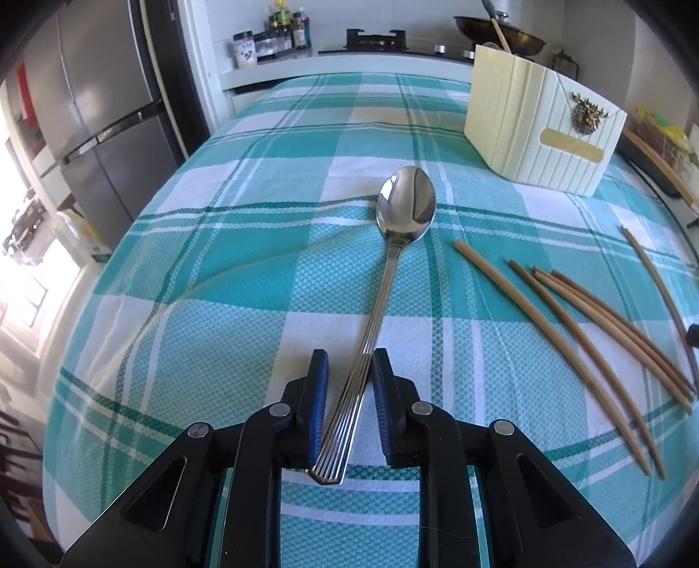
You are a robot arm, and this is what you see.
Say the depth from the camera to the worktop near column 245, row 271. roughly 0.162m
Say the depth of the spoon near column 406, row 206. roughly 0.170m
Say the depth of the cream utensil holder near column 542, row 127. roughly 0.161m
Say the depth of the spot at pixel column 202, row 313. roughly 0.146m
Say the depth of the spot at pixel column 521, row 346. roughly 0.126m
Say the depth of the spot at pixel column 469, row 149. roughly 0.252m
